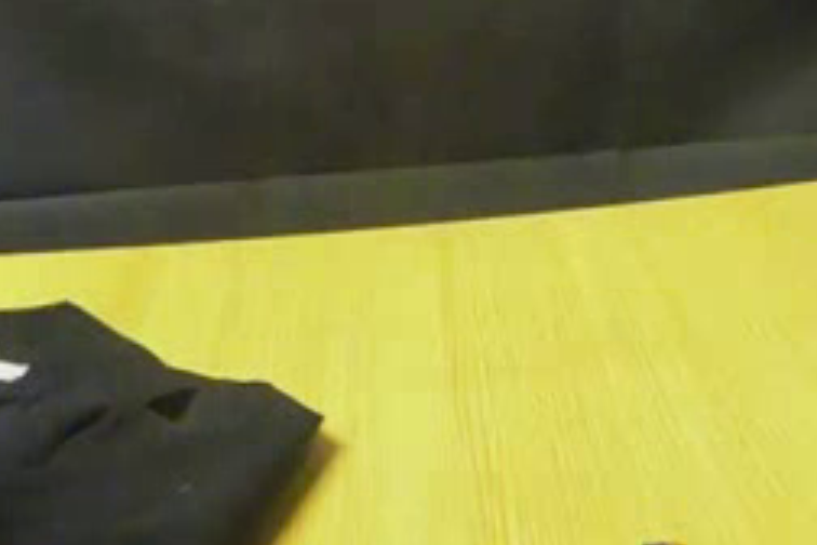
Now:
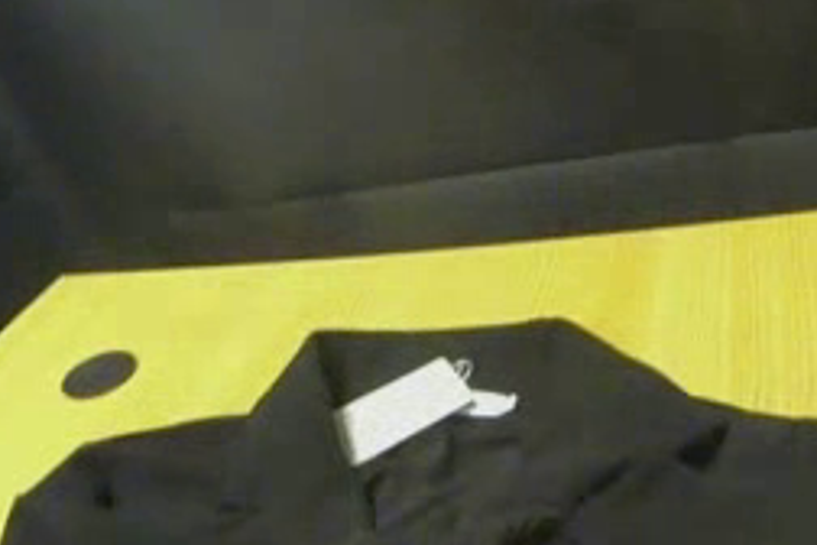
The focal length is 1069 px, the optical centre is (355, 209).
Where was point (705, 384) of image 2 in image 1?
[183, 358]
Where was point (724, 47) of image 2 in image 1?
[245, 94]
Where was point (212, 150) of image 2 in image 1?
out of view
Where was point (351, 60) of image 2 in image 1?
out of view
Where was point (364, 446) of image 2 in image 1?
out of view
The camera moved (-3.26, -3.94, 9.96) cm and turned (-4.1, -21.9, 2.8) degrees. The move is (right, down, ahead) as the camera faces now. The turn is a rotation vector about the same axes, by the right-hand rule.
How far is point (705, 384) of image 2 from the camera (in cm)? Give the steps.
Same point in image 1: (183, 358)
Lens distortion: too large to triangulate
Depth ≈ 47.6 cm
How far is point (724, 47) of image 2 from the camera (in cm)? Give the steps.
Same point in image 1: (245, 94)
Lens distortion: too large to triangulate
Depth ≈ 72.9 cm
